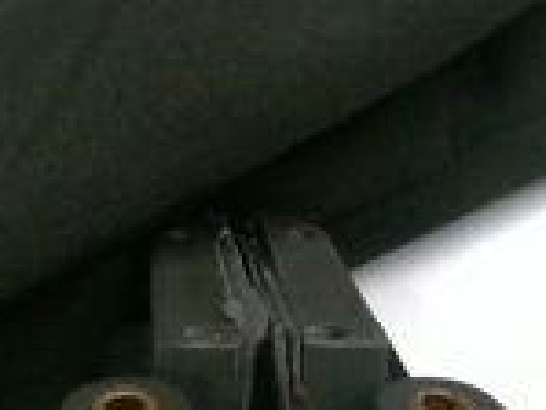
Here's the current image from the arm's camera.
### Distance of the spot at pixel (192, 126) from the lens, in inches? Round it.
4 in or so.

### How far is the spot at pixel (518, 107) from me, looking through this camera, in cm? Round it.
It's about 13 cm away.

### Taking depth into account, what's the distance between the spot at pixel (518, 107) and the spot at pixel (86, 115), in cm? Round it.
About 7 cm.

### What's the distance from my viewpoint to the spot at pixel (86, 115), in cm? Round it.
That's 9 cm.

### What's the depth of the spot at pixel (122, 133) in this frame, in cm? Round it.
That's 9 cm.

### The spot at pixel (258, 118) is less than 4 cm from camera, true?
no

